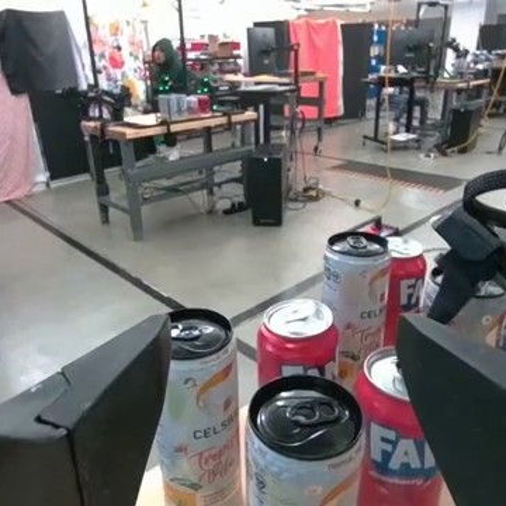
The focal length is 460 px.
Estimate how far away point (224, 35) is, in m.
5.273
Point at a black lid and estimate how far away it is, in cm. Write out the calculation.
Position in the image: (305, 419)
Edge pixels: (249, 418), (361, 418)
Span in pixels = 361 - 249 = 112 px
Real span ≈ 5.3 cm
Distance = focal length * real span / span in pixels = 460 * 5.3 / 112 = 21.8 cm
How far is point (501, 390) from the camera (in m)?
0.069
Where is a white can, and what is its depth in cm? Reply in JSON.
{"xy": [198, 440], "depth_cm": 27.8}
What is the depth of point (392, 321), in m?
0.472
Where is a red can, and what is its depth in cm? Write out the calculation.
Position in the image: (298, 332)
Edge pixels: (257, 342), (338, 342)
Span in pixels = 338 - 257 = 81 px
Real span ≈ 6.0 cm
Distance = focal length * real span / span in pixels = 460 * 6.0 / 81 = 34.1 cm
